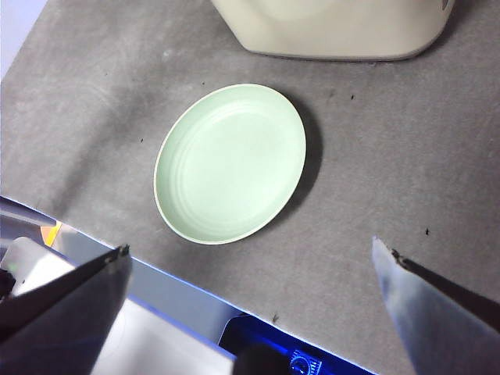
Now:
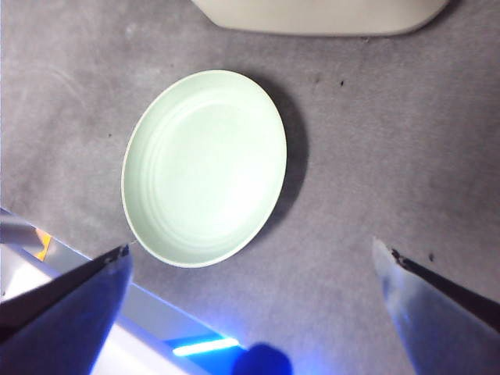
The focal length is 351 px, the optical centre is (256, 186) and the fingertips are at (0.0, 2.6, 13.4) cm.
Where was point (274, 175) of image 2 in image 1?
[293, 170]
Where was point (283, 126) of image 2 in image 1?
[303, 129]
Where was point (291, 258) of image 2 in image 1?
[306, 239]
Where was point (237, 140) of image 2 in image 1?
[261, 141]
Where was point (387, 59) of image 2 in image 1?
[390, 79]
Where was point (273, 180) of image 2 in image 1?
[291, 173]
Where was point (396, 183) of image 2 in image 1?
[397, 174]
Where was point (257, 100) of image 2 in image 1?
[281, 108]
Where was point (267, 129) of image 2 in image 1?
[288, 132]
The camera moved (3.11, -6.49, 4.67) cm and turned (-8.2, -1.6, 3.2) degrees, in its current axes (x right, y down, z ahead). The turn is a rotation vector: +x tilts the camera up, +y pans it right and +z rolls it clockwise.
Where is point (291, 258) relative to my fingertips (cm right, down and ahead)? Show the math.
Same point in image 1: (306, 239)
Lens distortion: small
Corrected for the turn = (306, 239) rotated by (8.2, 1.6, -3.2) degrees = (317, 185)
Parallax in y = 185 - 258 = -73 px
Pixels from centre = 185 - 186 = -1 px
Depth = (focal length * move down - pixels from centre * move ahead) / parallax = (351 * (-6.49) - (-1) * 4.67) / (-73) = (-2277.99 - (-4.67)) / (-73) = -2273.32 / (-73) = 31.1 cm
Right of the camera = (x - centre x) * depth / focal length = (291 - 256) * 31.1 / 351 = 3.1 cm
Down from the camera = (y - centre y) * depth / focal length = (258 - 186) * 31.1 / 351 = 6.4 cm
From the fingertips = (right, down, depth) - fingertips = (3.1, 6.4, 31.1) - (0.0, 2.6, 13.4) = (3.1, 3.8, 17.7) cm
If I closed now, would that point be between the fingertips? no
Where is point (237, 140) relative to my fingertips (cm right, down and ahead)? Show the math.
Same point in image 1: (261, 141)
Lens distortion: small
Corrected for the turn = (261, 141) rotated by (8.2, 1.6, -3.2) degrees = (267, 88)
Parallax in y = 88 - 140 = -52 px
Pixels from centre = 88 - 186 = -98 px
Depth = (focal length * move down - pixels from centre * move ahead) / parallax = (351 * (-6.49) - (-98) * 4.67) / (-52) = (-2277.99 - (-457.66)) / (-52) = -1820.33 / (-52) = 35.0 cm
Right of the camera = (x - centre x) * depth / focal length = (237 - 256) * 35.0 / 351 = -1.9 cm
Down from the camera = (y - centre y) * depth / focal length = (140 - 186) * 35.0 / 351 = -4.6 cm
From the fingertips = (right, down, depth) - fingertips = (-1.9, -4.6, 35.0) - (0.0, 2.6, 13.4) = (-1.9, -7.2, 21.6) cm
If I closed now, would that point be between the fingertips? no
